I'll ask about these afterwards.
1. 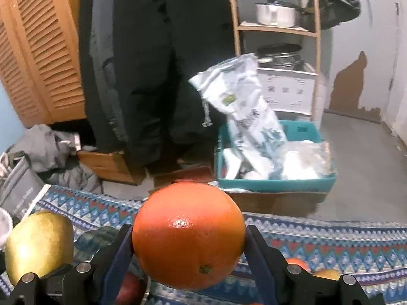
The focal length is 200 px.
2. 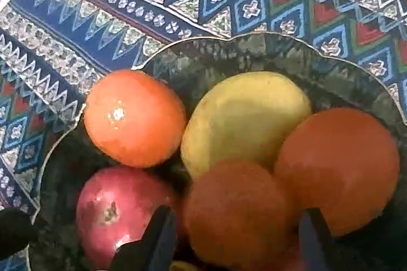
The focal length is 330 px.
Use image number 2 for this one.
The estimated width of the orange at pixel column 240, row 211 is 5 centimetres.
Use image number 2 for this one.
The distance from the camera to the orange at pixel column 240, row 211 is 14 centimetres.
